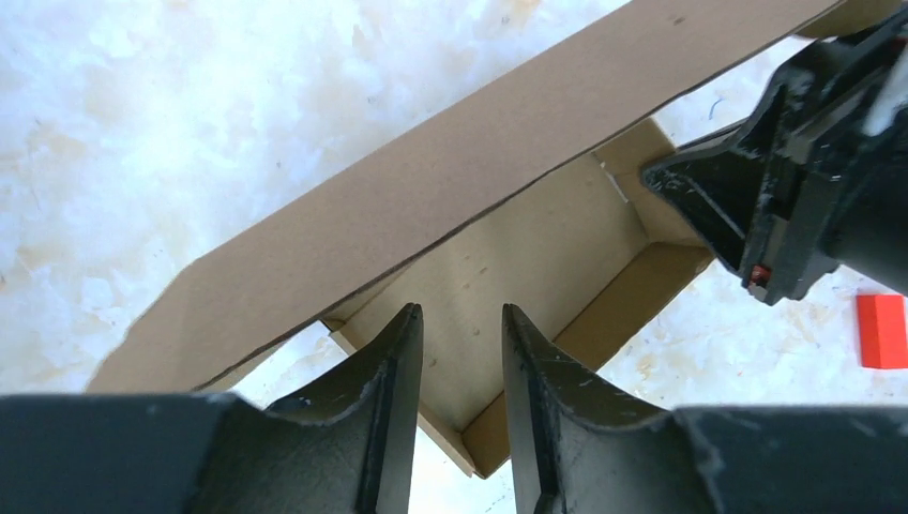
How far is the small red block at <880, 307> from the end effector fingertips, in mm? Return JSON.

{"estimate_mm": 330}

Along the gripper's forward direction, how far do the fingertips have left to the box at <512, 245>, in mm? Return JSON.

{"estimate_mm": 96}

Give me the side offset to the box at <512, 245>, measured from the fingertips. (Unit: mm) Return JSON. Use signs: + is right.

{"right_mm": 29}

